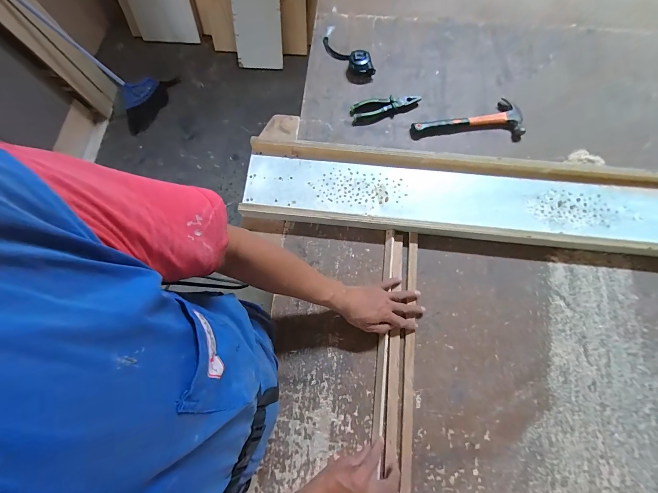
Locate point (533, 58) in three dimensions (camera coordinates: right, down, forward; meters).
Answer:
(0.527, -0.485, 0.725)

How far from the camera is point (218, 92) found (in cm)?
169.6

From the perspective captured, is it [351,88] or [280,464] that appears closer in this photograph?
[280,464]

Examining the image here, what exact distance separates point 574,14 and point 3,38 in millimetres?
2034

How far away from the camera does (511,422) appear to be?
547mm

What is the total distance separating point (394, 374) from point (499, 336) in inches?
9.34

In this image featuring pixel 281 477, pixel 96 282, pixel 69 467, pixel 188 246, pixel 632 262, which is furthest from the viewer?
pixel 632 262

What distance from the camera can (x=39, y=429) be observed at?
137 mm

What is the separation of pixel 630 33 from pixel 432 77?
56.0 centimetres

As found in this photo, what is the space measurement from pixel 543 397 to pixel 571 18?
942mm

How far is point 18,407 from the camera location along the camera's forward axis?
133mm

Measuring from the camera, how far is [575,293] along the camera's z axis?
0.605m

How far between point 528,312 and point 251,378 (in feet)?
1.909

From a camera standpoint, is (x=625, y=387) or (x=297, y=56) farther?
(x=297, y=56)

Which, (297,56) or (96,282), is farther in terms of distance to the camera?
(297,56)

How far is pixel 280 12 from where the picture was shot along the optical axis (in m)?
1.531

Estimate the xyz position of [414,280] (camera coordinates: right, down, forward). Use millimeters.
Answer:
(185, 73, 610)

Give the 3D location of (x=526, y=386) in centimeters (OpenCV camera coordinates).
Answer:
(39.6, 28.2, 56.4)

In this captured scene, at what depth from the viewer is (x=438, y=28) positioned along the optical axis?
0.754m

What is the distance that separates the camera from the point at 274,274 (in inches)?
17.14

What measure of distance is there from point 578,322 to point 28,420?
0.813 meters

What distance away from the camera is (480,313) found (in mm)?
602

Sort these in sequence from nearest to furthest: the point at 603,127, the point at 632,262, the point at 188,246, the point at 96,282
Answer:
1. the point at 96,282
2. the point at 188,246
3. the point at 632,262
4. the point at 603,127
